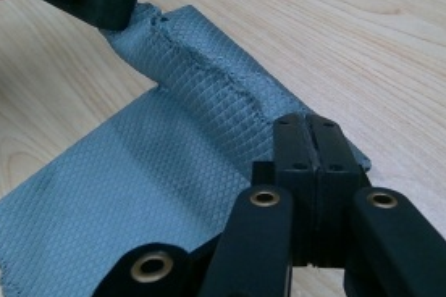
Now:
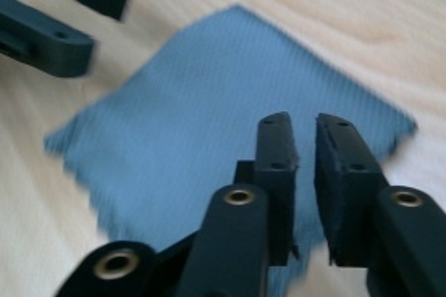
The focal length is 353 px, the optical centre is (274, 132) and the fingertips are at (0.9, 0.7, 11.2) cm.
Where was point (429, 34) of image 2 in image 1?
[351, 112]
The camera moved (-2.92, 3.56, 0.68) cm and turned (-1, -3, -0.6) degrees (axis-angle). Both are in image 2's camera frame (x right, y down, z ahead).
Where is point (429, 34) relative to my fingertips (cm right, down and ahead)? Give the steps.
Match in image 1: (351, 112)
Lens distortion: small
Without the rotation = (351, 112) rotated by (1, 3, 0.6) degrees = (371, 106)
Disparity in y = 106 - 34 = 72 px
Pixels from centre = 106 - 132 = -26 px
Depth = (focal length * move down - pixels from centre * move ahead) / disparity = (353 * 3.56 - (-26) * 0.68) / 72 = (1256.68 - (-17.68)) / 72 = 1274.36 / 72 = 17.7 cm
Right of the camera = (x - centre x) * depth / focal length = (429 - 274) * 17.7 / 353 = 7.8 cm
Down from the camera = (y - centre y) * depth / focal length = (34 - 132) * 17.7 / 353 = -4.9 cm
From the fingertips = (right, down, depth) - fingertips = (7.8, -4.9, 17.7) - (0.9, 0.7, 11.2) = (6.9, -5.6, 6.5) cm
Between the fingers? no
